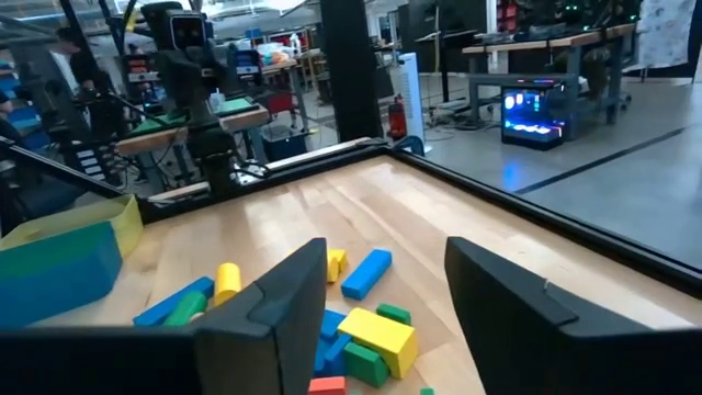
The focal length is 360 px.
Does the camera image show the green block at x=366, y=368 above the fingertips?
No.
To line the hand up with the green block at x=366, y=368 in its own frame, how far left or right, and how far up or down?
To line the gripper up with the green block at x=366, y=368 in its own frame, it should move 0.2 cm to the right and 16.5 cm down.
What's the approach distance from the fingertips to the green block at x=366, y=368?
11.7 cm in the pointing direction.
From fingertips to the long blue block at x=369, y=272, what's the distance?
29.4 cm from the fingertips.
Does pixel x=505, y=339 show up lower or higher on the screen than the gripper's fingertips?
Pixel x=505, y=339 is lower in the 2D image.
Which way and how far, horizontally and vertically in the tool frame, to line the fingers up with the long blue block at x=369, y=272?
Shift 1.0 cm to the right and 16.1 cm down.
